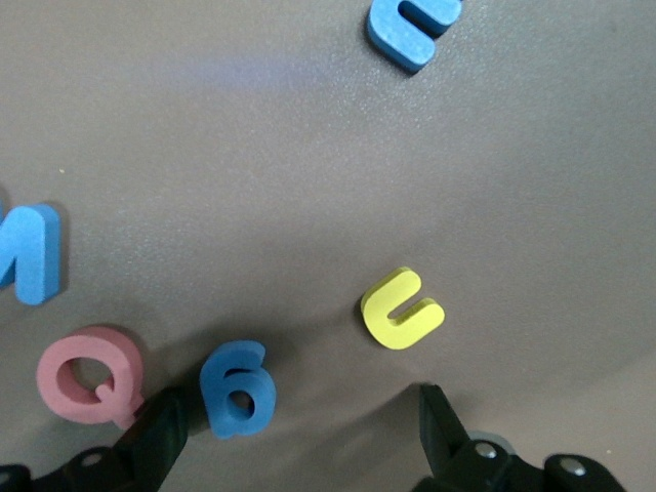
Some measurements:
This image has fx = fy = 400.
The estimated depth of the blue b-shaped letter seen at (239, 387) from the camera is 0.14 m.
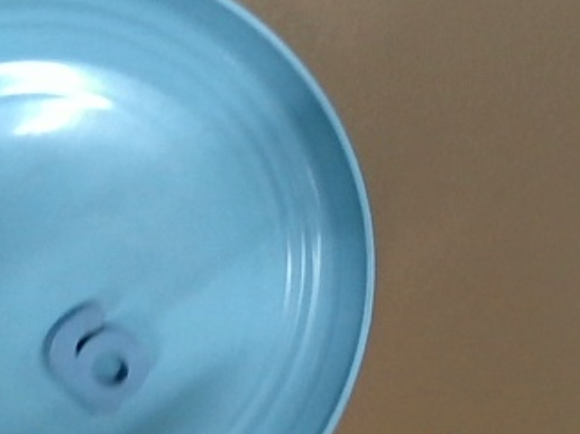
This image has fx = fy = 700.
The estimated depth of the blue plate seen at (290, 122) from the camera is 0.22 m.
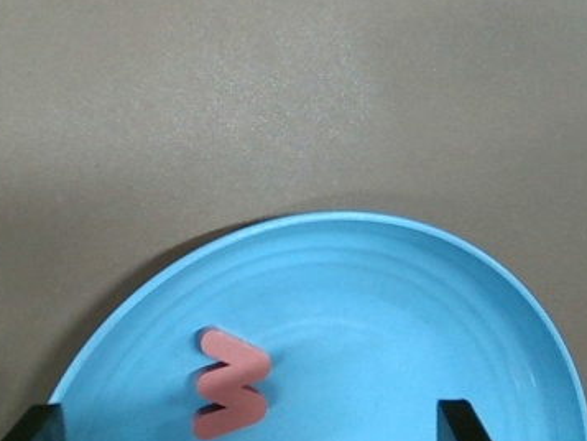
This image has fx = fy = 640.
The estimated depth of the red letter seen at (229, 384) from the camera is 0.22 m.
